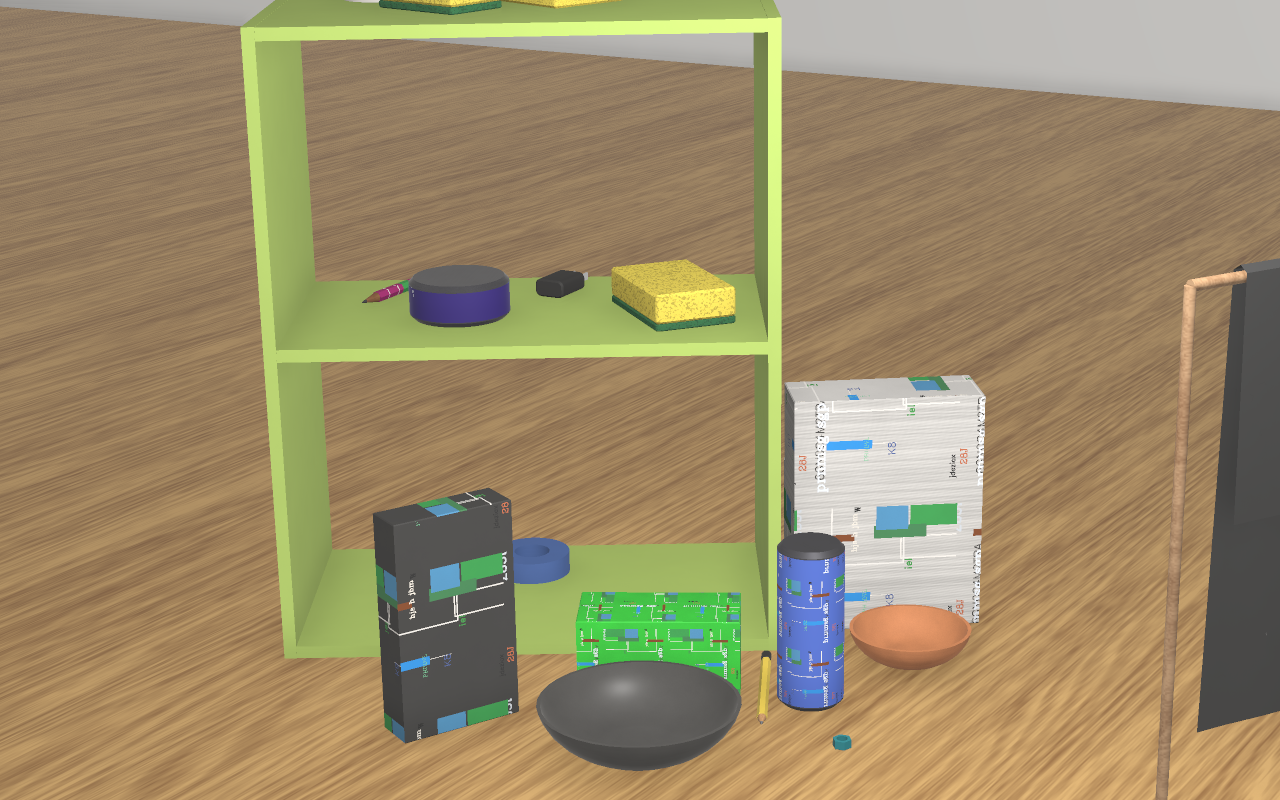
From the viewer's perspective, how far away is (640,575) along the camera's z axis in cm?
201.3

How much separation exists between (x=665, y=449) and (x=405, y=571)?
745mm

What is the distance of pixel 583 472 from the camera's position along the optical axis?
232.2cm

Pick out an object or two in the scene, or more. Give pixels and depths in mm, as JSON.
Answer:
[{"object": "bowl", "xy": [639, 713], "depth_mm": 1742}, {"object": "box", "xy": [891, 485], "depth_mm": 1877}]

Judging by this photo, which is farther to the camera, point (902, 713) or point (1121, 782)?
point (902, 713)

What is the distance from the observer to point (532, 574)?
1.995m

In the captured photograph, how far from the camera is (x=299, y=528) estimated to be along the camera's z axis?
1.899 meters

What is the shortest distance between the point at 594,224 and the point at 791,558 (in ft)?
5.859

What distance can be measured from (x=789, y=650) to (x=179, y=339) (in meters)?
1.341

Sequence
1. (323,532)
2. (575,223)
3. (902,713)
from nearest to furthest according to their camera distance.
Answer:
(902,713)
(323,532)
(575,223)

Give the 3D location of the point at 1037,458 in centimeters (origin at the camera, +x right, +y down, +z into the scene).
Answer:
(41.7, 6.1, 233.9)

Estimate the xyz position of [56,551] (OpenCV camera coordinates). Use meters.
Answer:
(-0.557, 0.145, 2.128)

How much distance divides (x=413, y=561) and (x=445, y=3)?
0.447 meters

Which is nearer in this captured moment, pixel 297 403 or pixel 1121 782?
pixel 1121 782

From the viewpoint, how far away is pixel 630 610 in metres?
1.777

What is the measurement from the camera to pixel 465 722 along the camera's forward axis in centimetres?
174.0

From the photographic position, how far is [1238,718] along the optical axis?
150.3cm

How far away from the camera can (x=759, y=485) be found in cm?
198.3
